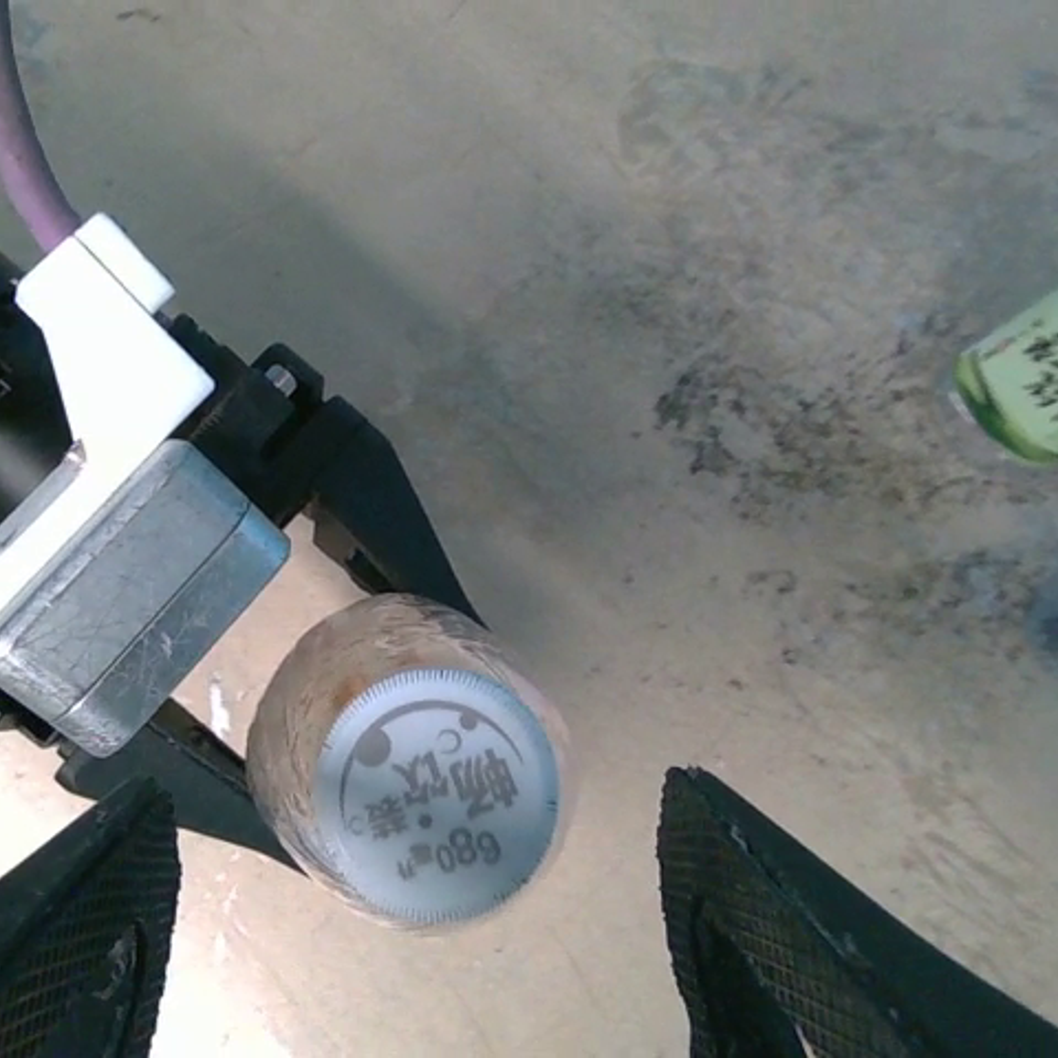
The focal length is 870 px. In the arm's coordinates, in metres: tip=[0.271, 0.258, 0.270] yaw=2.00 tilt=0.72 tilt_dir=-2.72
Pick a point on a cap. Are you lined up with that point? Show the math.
Cap: at (435, 787)
Where the gripper would land, going straight down: (419, 812)
Offset right in the image ≈ 0.001 m
Offset up in the image ≈ 0.003 m
Image right, in the arm's axes = (cos(yaw), sin(yaw)) = (cos(2.00), sin(2.00)) = (-0.416, 0.909)
Image up, in the arm's axes = (-sin(yaw), cos(yaw)) = (-0.909, -0.416)
Move = offset right · image right + offset up · image up = 0.001 · (-0.416, 0.909) + 0.003 · (-0.909, -0.416) = (-0.003, 0.000) m
Target = tip + move = (0.271, 0.258) + (-0.003, 0.000) = (0.268, 0.258) m
Distance to move = √((-0.003)² + 0.000²) = 0.003 m
Lined up (within 0.02 m)? 0.003 < 0.02, so yes
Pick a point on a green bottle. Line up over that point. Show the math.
Green bottle: at (1041, 364)
Where the gripper would land, going straight down: (419, 812)
Offset right in the image ≈ 0.227 m
Offset up in the image ≈ 0.137 m
Image right, in the arm's axes = (cos(yaw), sin(yaw)) = (cos(2.00), sin(2.00)) = (-0.416, 0.909)
Image up, in the arm's axes = (-sin(yaw), cos(yaw)) = (-0.909, -0.416)
Move = offset right · image right + offset up · image up = 0.227 · (-0.416, 0.909) + 0.137 · (-0.909, -0.416) = (-0.219, 0.149) m
Target = tip + move = (0.271, 0.258) + (-0.219, 0.149) = (0.052, 0.407) m
Distance to move = √((-0.219)² + 0.149²) = 0.265 m
Lined up to begin with (within 0.02 m)? 0.265 ≥ 0.02, so no
